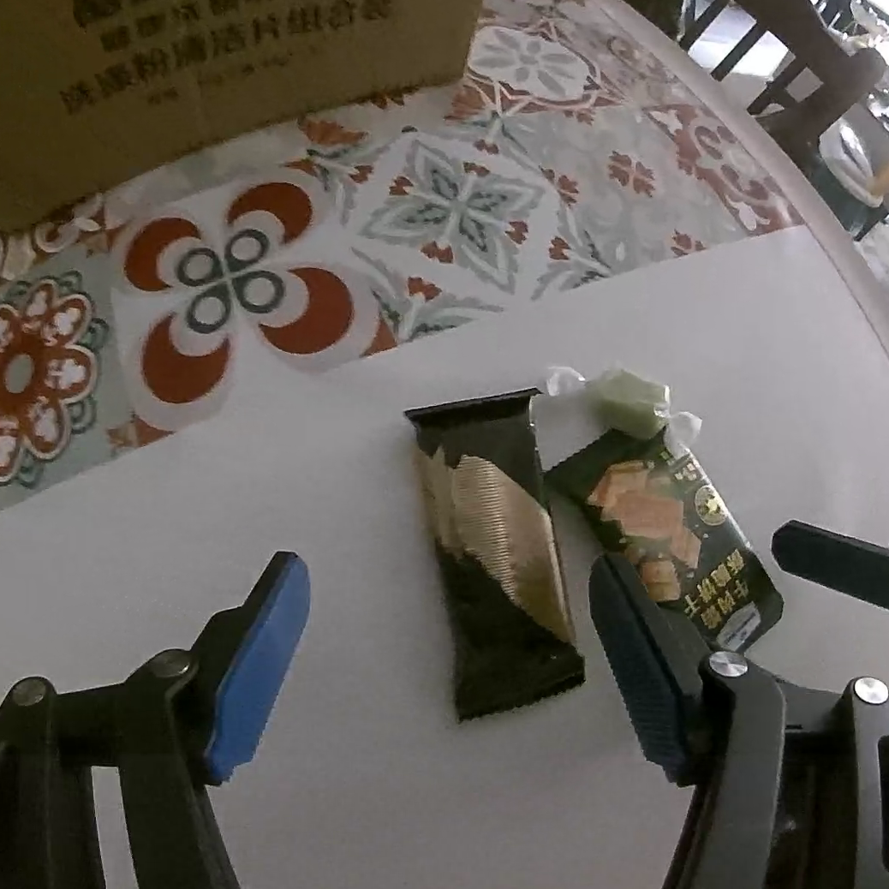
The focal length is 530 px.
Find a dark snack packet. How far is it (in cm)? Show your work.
Position in the image: (478, 449)
Opposite edges: (440, 564), (555, 545)
Span in the image = sqrt((555 - 440)**2 + (564 - 545)**2) = 117 px
True span ~ 3.3 cm
Depth = focal length * true span / span in the image = 530 * 3.3 / 117 = 14.9 cm
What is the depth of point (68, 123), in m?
0.132
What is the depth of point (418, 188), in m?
0.193
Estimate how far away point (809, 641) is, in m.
0.154
